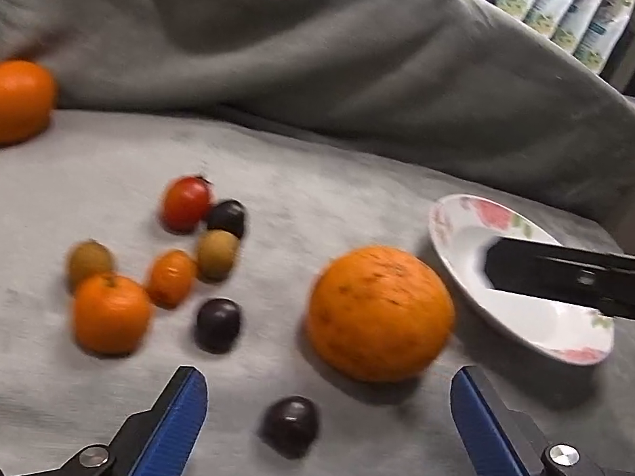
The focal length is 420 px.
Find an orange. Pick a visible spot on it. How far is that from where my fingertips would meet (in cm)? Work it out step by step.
Where the fingertips would meet: at (329, 371), depth ~ 13.1 cm
Orange: at (380, 313), depth ~ 17.9 cm
Ahead = object depth - fingertip depth = 17.9 - 13.1 = 4.8 cm
Right of the fingertips ~ 2.2 cm
Down from the fingertips ~ -1.3 cm
Distance = sqrt(ahead**2 + right**2 + down**2) = sqrt(4.8**2 + 2.2**2 + (-1.3)**2) = 5.4 cm
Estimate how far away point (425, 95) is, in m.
0.38
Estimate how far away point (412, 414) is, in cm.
19.9
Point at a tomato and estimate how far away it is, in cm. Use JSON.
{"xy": [188, 200], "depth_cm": 23.3}
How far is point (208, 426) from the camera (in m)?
0.16
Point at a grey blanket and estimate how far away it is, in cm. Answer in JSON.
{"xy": [154, 4], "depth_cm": 28.0}
